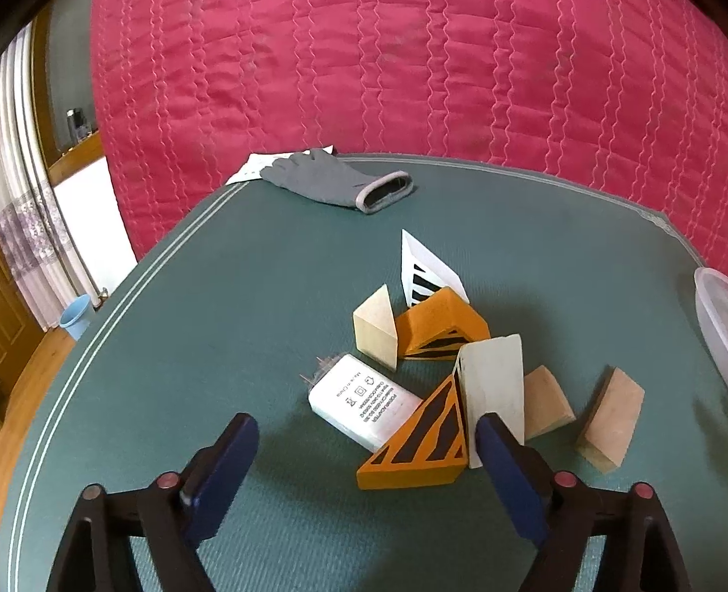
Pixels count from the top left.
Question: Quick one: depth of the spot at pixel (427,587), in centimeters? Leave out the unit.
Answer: 7.7

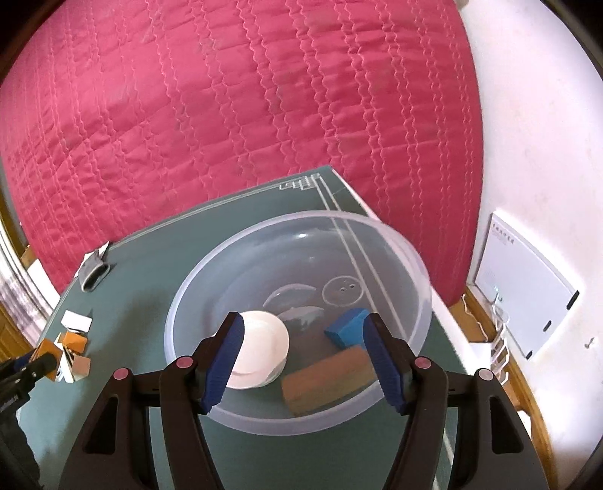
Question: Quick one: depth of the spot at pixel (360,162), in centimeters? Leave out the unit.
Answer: 49.5

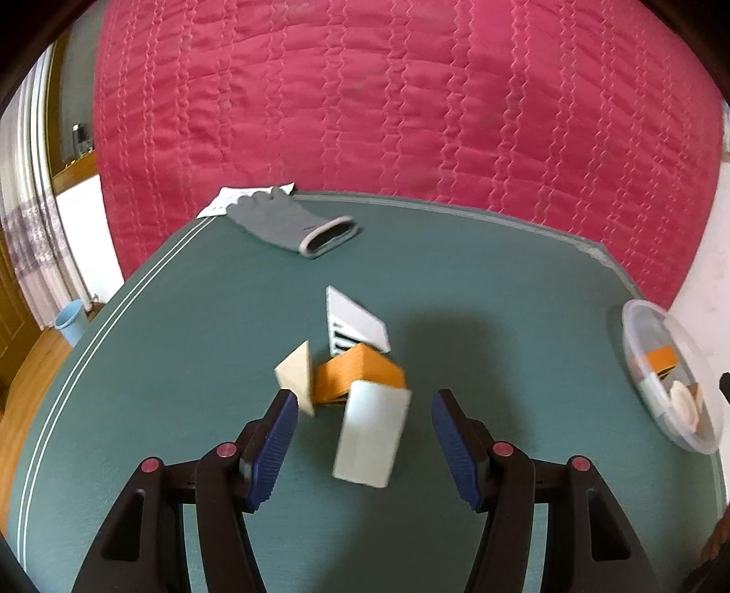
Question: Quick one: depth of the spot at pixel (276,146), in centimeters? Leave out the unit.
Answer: 40.0

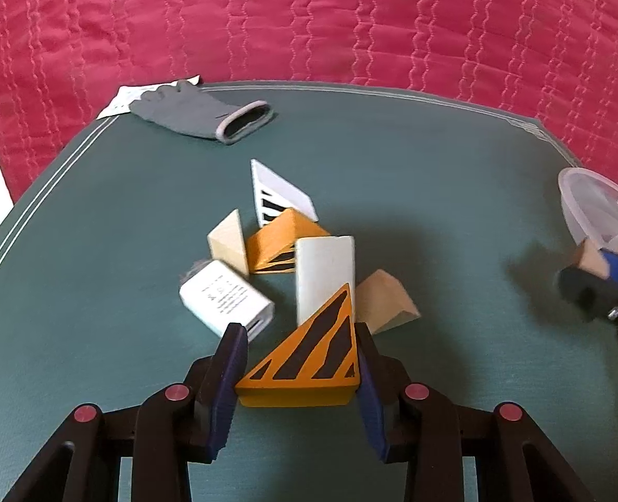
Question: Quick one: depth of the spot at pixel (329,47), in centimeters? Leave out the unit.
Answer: 43.1

